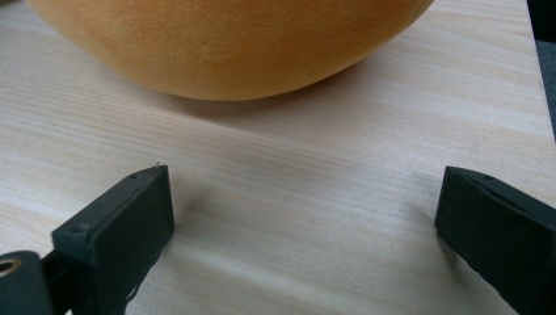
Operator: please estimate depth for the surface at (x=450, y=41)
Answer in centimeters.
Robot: 14 centimeters.
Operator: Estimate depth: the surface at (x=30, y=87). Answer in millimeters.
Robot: 131 millimeters.
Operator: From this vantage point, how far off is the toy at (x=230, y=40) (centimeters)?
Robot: 7 centimeters.
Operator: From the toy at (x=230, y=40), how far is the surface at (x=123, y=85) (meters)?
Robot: 0.08 meters.
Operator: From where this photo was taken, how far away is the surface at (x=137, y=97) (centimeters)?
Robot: 13 centimeters.
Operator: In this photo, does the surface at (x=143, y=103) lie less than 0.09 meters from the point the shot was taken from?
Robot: No.
